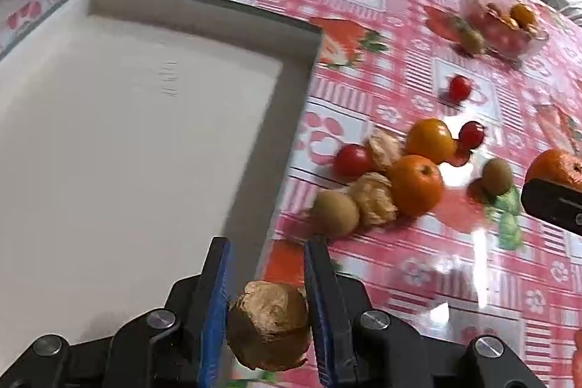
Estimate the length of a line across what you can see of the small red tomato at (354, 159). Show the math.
Actual size ≈ 2.4 cm
Edge pixels: (332, 167), (369, 155)
Size in the image = √((369 - 332)² + (167 - 155)²) = 39 px
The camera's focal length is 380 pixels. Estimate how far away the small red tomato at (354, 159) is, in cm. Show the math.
Depth = focal length · actual size / size in the image = 380 · 2.4 / 39 = 23.4 cm
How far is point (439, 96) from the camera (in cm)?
30.0
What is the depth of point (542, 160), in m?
0.152
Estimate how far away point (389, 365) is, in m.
0.062
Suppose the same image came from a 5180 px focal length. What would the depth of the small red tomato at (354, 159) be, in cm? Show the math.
Depth = focal length · actual size / size in the image = 5180 · 2.4 / 39 = 318.8 cm
